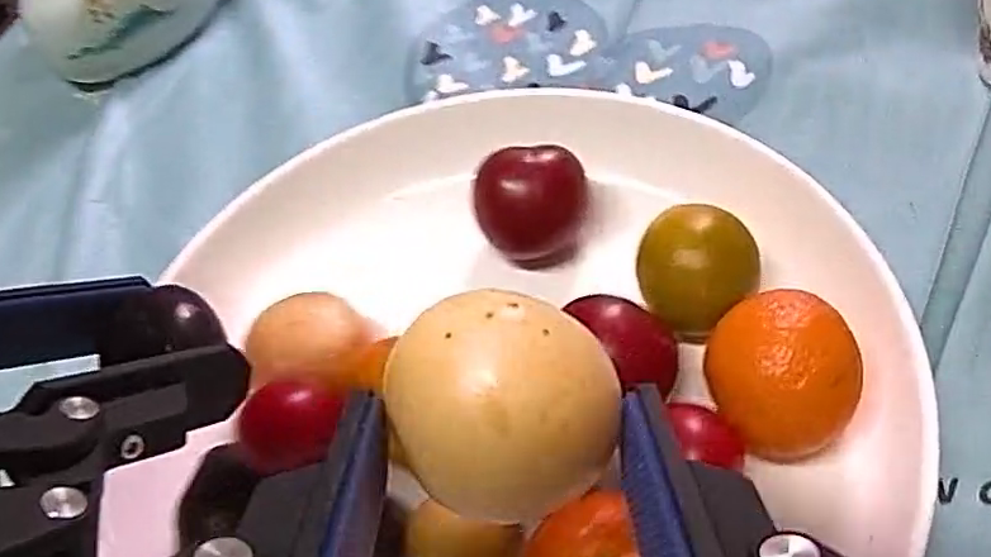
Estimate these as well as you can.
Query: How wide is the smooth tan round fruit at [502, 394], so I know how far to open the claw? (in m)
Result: 0.035 m
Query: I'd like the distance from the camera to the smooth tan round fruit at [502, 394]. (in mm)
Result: 114 mm
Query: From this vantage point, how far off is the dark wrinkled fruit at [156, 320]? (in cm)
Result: 16.6 cm
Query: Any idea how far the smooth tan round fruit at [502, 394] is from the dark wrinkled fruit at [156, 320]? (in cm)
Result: 9.5 cm
